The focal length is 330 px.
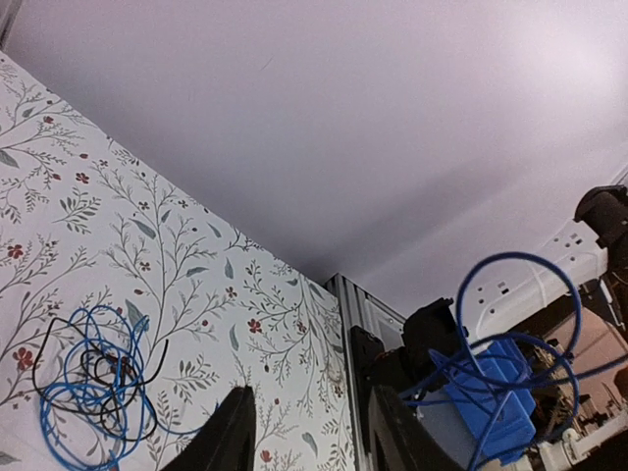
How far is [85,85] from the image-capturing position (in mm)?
388

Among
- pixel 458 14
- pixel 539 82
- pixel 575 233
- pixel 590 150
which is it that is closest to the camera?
pixel 575 233

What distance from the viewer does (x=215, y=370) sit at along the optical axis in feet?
0.898

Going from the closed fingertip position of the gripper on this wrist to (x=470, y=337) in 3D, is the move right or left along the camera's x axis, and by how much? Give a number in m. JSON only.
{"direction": "right", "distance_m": 0.171}

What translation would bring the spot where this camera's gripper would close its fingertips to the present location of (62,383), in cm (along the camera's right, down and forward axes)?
(-16.7, 5.0, 7.2)

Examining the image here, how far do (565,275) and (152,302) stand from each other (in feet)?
1.364

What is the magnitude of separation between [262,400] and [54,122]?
39.4cm

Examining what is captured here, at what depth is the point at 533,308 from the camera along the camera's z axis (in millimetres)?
311

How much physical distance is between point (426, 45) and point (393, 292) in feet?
1.433

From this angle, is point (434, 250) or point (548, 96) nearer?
point (548, 96)

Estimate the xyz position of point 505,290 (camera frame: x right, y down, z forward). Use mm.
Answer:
(213, 65, 321)

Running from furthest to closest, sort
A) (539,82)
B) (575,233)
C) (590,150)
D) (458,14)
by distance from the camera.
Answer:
(590,150) > (539,82) > (458,14) > (575,233)

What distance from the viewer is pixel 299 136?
0.455 m

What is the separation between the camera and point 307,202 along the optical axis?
510 millimetres

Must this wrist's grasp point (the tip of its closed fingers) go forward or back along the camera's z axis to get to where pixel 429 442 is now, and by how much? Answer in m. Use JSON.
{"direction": "back", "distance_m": 0.032}

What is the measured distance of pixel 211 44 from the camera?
14.96 inches

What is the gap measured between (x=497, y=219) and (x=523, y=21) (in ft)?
1.125

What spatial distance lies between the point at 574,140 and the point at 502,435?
1.785 feet

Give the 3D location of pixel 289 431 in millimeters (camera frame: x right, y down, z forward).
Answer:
(-20, 189, 278)

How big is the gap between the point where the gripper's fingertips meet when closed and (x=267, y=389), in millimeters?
233

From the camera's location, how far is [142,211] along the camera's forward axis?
1.116 feet

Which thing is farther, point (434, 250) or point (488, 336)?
point (434, 250)

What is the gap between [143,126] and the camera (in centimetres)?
43.1

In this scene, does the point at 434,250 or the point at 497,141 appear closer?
the point at 497,141

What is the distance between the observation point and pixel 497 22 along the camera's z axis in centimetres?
36.3

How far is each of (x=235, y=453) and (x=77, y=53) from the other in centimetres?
53.8

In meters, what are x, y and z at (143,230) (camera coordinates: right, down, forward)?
(-0.177, -0.001, 0.323)
